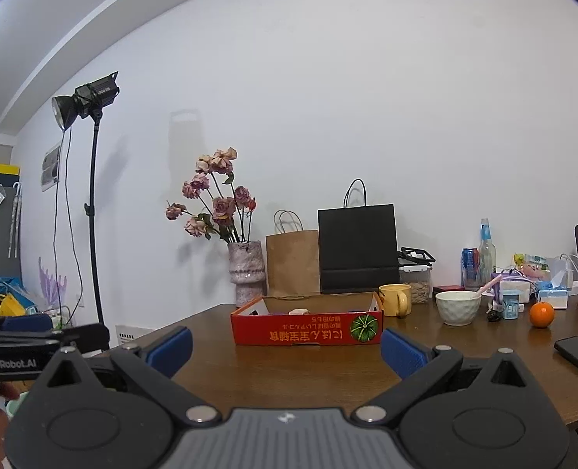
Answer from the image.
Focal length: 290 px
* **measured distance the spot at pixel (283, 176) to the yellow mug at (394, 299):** 24.3 in.
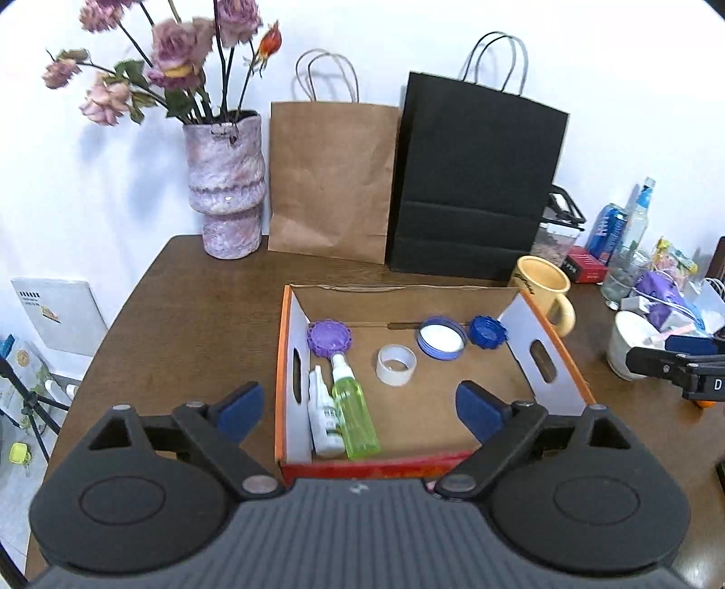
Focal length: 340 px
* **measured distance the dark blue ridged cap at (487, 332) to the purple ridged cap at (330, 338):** 8.4 in.
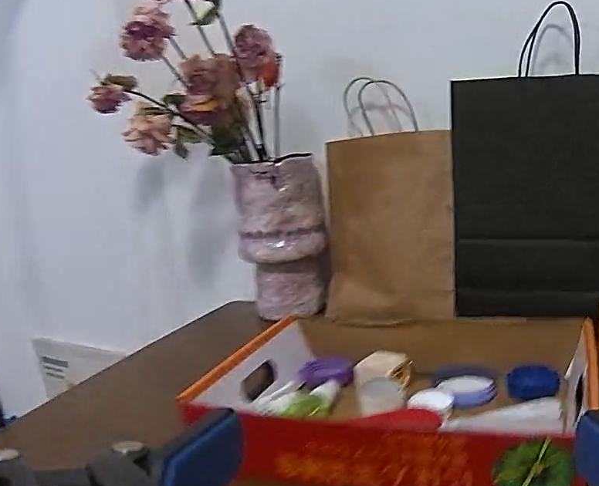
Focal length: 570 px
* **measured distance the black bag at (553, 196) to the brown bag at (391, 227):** 9.2 in.
